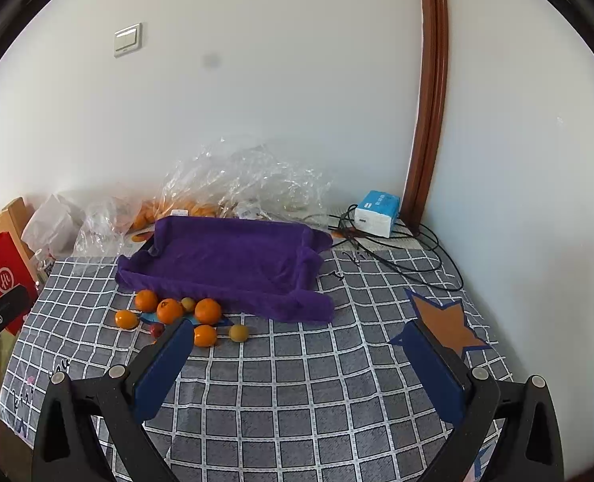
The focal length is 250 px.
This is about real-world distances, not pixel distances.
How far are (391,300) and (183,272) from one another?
37.4cm

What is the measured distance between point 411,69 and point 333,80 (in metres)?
0.230

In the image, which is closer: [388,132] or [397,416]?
[397,416]

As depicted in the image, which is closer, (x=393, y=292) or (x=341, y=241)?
(x=393, y=292)

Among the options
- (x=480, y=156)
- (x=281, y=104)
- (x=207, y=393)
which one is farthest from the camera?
(x=281, y=104)

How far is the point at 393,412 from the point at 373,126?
0.625 m

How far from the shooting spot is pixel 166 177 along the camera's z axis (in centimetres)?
54.5

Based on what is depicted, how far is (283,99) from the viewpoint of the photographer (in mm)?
527

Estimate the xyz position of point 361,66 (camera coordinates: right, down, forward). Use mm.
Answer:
(160, -441, 488)

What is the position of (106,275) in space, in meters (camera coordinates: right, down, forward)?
(-0.393, 0.068, 0.391)

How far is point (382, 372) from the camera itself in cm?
26.4

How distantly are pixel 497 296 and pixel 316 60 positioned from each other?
2.178ft

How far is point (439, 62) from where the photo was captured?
426mm

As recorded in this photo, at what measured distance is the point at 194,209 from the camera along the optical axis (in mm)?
550

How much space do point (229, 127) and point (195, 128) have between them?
0.091 meters

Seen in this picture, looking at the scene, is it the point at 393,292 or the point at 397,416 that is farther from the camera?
the point at 393,292

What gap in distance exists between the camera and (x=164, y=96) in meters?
0.479

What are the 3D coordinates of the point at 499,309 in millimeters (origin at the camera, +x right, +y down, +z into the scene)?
(403, 132, 350)

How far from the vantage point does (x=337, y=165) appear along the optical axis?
24.70 inches

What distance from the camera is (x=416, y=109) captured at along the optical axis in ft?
1.802

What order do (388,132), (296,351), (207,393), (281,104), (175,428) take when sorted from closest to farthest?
(175,428)
(207,393)
(296,351)
(281,104)
(388,132)

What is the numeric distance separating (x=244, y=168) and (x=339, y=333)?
1.450 ft

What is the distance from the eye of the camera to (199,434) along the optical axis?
19.6 cm
